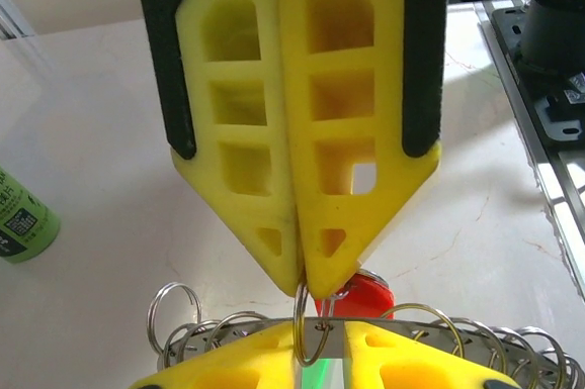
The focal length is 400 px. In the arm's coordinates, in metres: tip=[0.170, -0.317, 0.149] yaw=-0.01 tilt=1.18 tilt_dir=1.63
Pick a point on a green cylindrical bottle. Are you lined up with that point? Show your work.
Green cylindrical bottle: at (25, 226)
Spot straight below the gripper: (321, 343)
Gap right in the image: about -0.245 m
Gap up in the image: about 0.146 m
Image right, in the arm's axes = (cos(yaw), sin(yaw)) = (cos(-0.01), sin(-0.01)) = (1.000, -0.010)
Image up, in the arm's axes = (-sin(yaw), cos(yaw)) = (0.010, 1.000)
Move = gap right * image right + gap up * image up = -0.245 * (1.000, -0.010) + 0.146 * (0.010, 1.000) = (-0.244, 0.148) m
Target = tip + move = (0.170, -0.317) + (-0.244, 0.148) = (-0.074, -0.169) m
Length of the move = sqrt((-0.244)^2 + 0.148^2) = 0.285 m
Lined up (within 0.02 m)? 0.285 >= 0.02, so no
